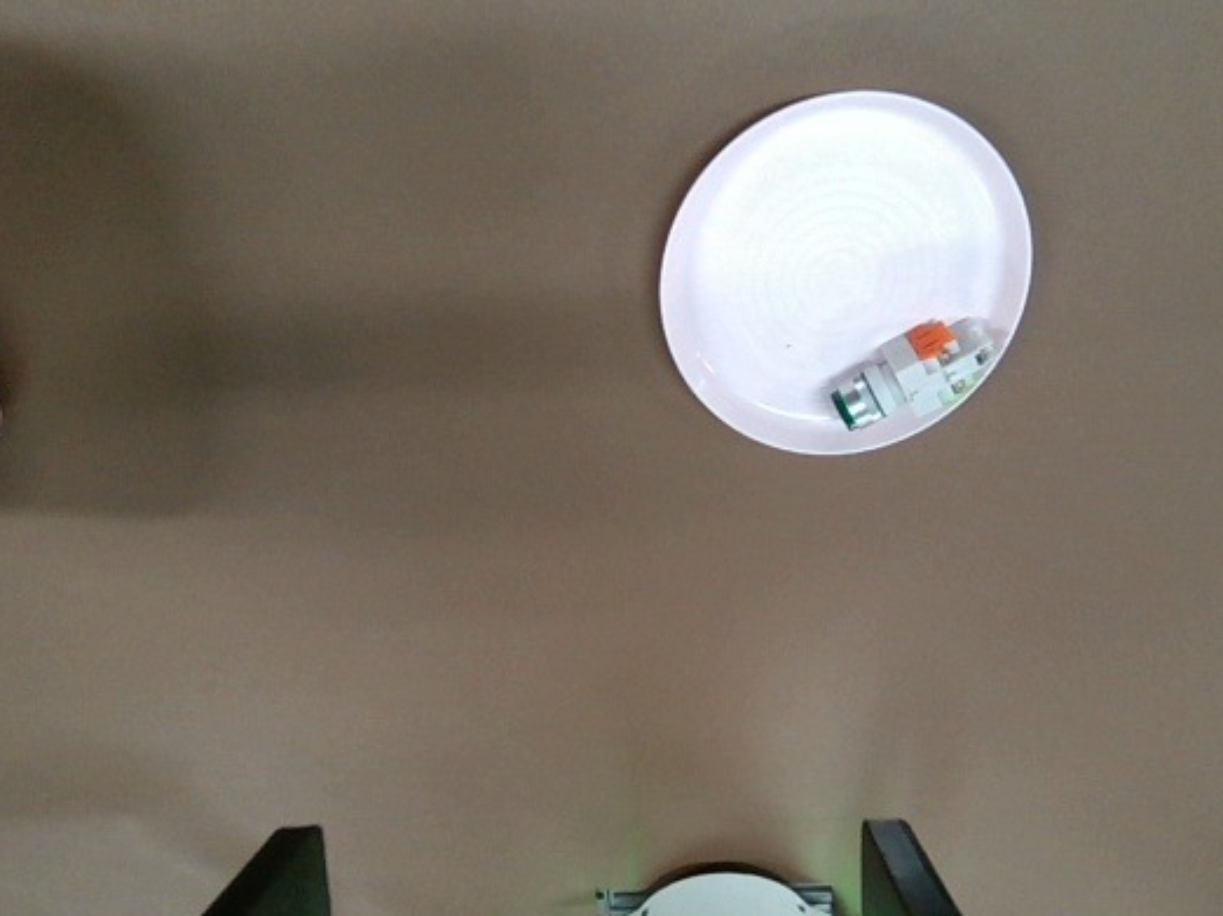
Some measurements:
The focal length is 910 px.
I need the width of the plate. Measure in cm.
18.4
